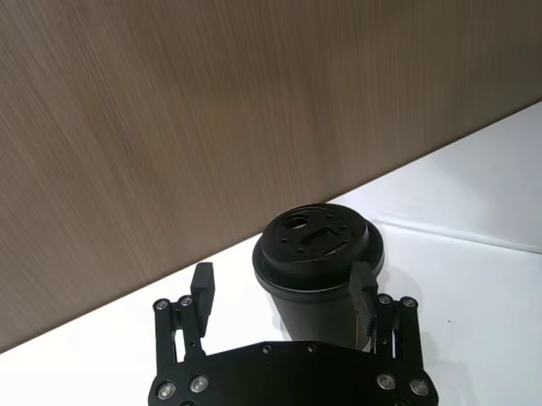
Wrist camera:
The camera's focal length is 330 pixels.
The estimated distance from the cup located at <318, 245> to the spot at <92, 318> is 29 cm.
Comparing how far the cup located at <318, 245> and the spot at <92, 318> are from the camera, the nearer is the cup located at <318, 245>.
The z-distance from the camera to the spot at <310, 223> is 21 cm.
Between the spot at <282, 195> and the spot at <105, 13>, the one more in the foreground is the spot at <105, 13>.
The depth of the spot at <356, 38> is 39 cm.
